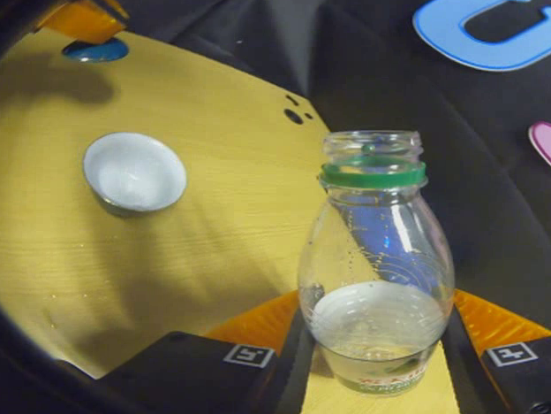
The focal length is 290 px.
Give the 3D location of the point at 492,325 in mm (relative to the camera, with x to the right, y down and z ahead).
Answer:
(77, 56, 76)

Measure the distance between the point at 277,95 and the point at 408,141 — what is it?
2.107 ft

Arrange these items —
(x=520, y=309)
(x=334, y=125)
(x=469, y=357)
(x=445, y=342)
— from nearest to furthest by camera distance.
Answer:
(x=469, y=357), (x=445, y=342), (x=520, y=309), (x=334, y=125)

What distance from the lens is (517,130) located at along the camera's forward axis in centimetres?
33.4

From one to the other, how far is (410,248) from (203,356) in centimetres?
8.5

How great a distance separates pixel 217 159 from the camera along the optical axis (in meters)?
0.380

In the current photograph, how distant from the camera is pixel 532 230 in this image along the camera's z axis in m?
0.334

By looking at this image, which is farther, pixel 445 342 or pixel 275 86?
pixel 275 86

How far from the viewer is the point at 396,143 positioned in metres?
0.082

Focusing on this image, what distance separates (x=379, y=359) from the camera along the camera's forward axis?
0.313 feet

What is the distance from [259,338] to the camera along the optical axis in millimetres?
102

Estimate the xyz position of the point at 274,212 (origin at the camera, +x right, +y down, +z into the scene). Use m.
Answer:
(-0.002, 0.009, 0.387)

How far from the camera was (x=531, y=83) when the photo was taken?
29.0 cm

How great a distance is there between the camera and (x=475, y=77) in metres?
0.366

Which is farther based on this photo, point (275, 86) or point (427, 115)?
point (275, 86)

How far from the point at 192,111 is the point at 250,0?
0.437 meters

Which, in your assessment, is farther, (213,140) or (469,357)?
(213,140)

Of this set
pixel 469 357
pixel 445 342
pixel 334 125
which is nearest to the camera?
pixel 469 357

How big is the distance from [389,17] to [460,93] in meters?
0.231

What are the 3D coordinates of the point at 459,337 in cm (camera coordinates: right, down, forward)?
(6.4, 5.9, 8.0)

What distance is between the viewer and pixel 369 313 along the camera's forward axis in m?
0.093

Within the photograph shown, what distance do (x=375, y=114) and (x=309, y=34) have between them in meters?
0.270

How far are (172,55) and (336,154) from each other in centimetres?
49.9
